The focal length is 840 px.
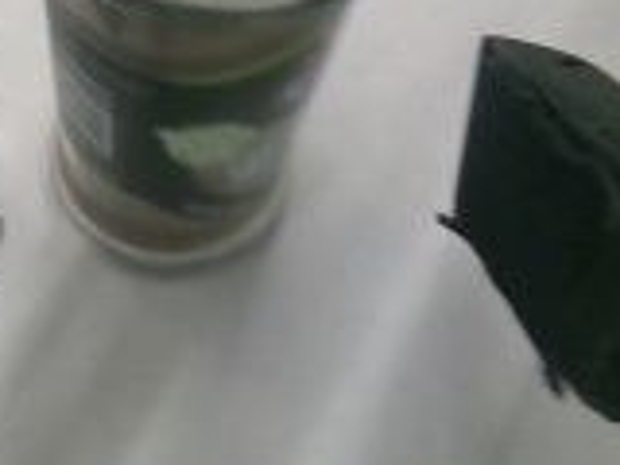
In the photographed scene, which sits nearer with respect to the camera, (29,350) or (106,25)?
(106,25)

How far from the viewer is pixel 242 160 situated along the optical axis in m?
0.11

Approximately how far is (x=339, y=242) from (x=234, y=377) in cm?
3.1

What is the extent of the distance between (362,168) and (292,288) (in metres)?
0.03

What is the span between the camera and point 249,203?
12.9 cm

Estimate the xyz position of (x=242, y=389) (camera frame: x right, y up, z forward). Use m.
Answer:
(-0.011, -0.025, 0.138)

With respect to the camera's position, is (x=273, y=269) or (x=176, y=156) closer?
(x=176, y=156)

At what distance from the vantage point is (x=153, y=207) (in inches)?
4.77

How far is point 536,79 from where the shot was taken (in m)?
0.10

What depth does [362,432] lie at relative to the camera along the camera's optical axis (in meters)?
0.14

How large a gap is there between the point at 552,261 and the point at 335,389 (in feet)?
0.19

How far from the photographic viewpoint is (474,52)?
172 millimetres

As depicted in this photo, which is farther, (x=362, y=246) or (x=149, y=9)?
(x=362, y=246)

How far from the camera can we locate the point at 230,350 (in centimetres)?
14.0

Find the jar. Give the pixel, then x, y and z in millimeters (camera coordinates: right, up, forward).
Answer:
[207, 40], at (-10, 19, 83)

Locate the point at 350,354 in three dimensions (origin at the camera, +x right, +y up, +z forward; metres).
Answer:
(0.006, -0.020, 0.144)

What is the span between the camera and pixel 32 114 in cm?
14.8
